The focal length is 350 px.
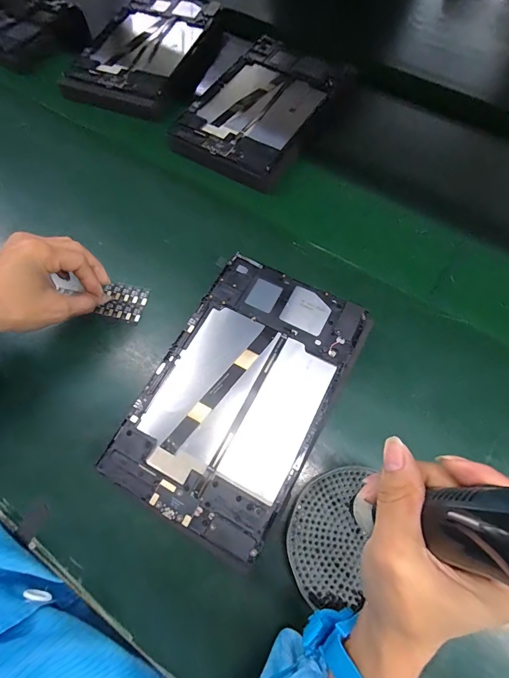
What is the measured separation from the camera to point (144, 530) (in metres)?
0.307

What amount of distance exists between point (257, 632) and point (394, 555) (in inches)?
6.86

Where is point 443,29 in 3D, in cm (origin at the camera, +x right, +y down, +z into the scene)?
(35.6, -58.2, 66.5)

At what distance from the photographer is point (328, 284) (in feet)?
1.256

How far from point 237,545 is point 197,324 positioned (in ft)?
0.624

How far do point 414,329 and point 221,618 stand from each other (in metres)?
0.312

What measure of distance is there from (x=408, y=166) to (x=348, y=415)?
1.864 feet

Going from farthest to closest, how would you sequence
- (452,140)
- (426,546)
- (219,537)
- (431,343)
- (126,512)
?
1. (452,140)
2. (431,343)
3. (126,512)
4. (219,537)
5. (426,546)

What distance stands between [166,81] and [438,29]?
0.550 metres

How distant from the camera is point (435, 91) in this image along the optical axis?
1.862 feet

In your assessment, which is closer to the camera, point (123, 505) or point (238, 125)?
point (123, 505)

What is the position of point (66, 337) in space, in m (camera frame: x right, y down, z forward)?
(-0.193, -0.001, 0.361)

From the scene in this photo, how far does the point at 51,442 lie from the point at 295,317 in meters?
0.260

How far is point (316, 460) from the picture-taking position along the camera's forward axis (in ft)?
1.073

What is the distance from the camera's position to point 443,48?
684 millimetres

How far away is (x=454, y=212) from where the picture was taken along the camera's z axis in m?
0.737

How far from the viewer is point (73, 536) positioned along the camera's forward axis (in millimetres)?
299

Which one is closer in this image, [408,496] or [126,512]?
[408,496]

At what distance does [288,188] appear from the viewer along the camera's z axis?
42.9 cm

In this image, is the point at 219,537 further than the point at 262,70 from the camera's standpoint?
No

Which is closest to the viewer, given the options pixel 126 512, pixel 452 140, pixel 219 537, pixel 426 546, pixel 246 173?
pixel 426 546

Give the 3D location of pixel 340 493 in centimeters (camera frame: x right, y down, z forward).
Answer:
(7.3, 13.2, 30.0)

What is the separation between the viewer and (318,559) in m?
0.285
